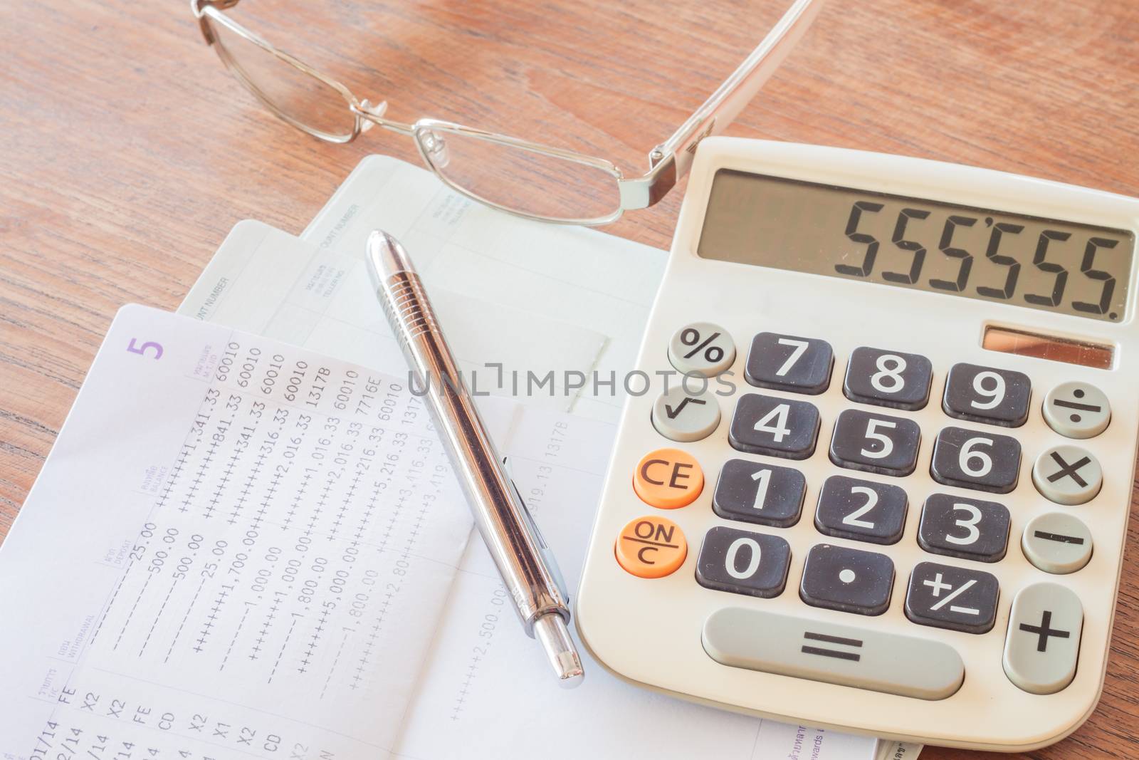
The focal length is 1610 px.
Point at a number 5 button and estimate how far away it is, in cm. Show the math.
Position in the image: (875, 442)
Edges: (831, 436), (917, 449)
Size in pixels = sqrt((917 - 831)^2 + (449 - 436)^2) = 87 px
True size: about 2.2 cm
Depth = focal length * true size / size in pixels = 1610 * 2.2 / 87 = 40.7 cm
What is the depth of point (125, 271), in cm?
46.6
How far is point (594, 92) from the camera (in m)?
0.52
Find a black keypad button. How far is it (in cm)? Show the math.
Position in the image: (743, 562)
Edges: (700, 556), (789, 565)
Size in pixels = sqrt((789 - 700)^2 + (565 - 556)^2) = 89 px
True size: about 2.1 cm
Depth = focal length * true size / size in pixels = 1610 * 2.1 / 89 = 38.0 cm
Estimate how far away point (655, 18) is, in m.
0.54
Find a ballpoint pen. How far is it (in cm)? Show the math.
Position in the image: (478, 459)
Edges: (375, 230), (576, 682)
Size in pixels = sqrt((576 - 375)^2 + (682 - 230)^2) = 495 px
True size: about 12.5 cm
Depth = focal length * true size / size in pixels = 1610 * 12.5 / 495 = 40.7 cm
